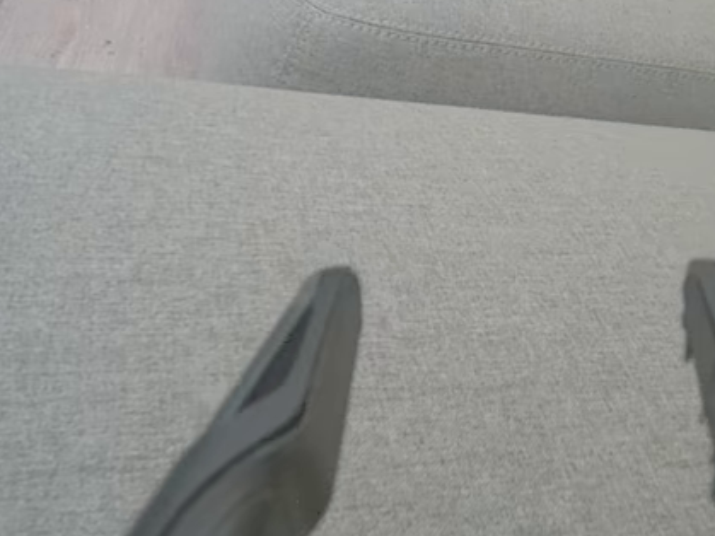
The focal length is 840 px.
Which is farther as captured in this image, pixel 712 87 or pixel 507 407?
pixel 712 87

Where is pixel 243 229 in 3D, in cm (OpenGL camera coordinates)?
(-3.4, 1.2, -26.8)

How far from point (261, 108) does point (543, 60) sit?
11.09 inches

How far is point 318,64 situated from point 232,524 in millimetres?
504

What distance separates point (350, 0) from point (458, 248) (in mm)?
335

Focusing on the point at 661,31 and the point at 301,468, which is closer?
the point at 301,468

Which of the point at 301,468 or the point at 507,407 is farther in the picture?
the point at 507,407

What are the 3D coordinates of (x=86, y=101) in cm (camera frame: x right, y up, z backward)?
(-10.1, 6.4, -33.5)

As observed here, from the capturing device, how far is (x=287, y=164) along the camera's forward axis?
0.308 m

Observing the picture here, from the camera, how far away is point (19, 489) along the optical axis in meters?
0.188

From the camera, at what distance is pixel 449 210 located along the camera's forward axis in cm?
29.3

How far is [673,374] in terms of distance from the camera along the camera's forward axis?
9.31 inches

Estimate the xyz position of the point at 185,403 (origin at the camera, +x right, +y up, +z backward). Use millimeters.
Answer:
(-39, -32, -210)

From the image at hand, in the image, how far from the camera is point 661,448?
0.214 meters

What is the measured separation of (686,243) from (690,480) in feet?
0.384

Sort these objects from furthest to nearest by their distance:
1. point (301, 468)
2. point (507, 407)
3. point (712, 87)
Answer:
point (712, 87)
point (507, 407)
point (301, 468)

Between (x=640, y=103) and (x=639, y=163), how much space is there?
0.817 feet

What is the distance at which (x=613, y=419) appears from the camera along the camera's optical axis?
0.220 meters

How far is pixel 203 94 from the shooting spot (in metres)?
0.363

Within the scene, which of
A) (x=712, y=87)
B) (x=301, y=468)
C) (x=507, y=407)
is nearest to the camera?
(x=301, y=468)

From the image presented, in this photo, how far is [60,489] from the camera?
18.9cm

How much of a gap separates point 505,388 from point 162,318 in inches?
3.62

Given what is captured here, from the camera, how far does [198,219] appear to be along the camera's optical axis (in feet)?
0.885
